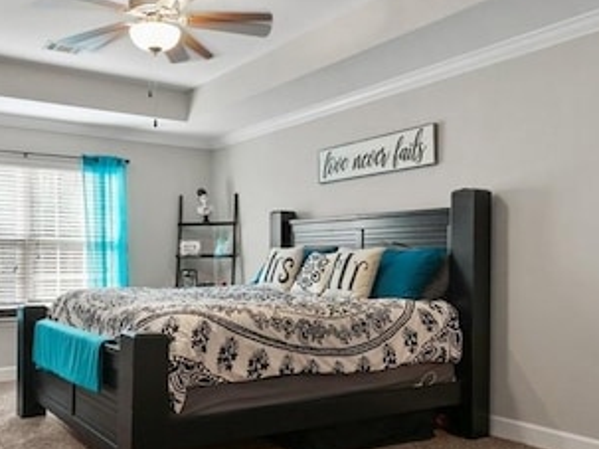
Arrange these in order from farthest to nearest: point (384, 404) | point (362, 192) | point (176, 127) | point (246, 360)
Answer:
point (176, 127), point (362, 192), point (384, 404), point (246, 360)

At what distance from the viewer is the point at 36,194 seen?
562cm

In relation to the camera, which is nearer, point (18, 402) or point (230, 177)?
point (18, 402)

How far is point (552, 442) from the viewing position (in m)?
3.65

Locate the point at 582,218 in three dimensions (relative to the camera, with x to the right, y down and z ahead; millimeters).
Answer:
(1506, -25, 3607)

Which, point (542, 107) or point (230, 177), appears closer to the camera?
point (542, 107)

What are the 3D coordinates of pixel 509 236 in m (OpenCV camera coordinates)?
(1.23, 0.08, 3.95)

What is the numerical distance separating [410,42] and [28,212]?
362 centimetres

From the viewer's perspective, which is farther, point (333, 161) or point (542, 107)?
point (333, 161)

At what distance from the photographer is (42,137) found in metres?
5.67

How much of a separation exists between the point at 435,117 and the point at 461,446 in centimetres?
211

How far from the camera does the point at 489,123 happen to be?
4.10m

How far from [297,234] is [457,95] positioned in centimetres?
179

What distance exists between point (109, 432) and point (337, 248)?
242 cm

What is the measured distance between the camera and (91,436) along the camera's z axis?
3.13 metres

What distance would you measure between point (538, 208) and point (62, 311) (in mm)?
2930

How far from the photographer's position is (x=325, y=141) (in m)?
5.34

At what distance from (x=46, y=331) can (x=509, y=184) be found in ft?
9.58

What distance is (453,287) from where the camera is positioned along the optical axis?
3989 mm

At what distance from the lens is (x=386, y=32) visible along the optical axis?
373 centimetres

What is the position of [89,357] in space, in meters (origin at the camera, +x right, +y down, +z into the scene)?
(-1.04, 0.66, 3.08)

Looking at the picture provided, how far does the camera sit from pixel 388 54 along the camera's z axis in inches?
160

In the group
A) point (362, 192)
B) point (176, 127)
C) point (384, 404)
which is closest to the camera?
point (384, 404)
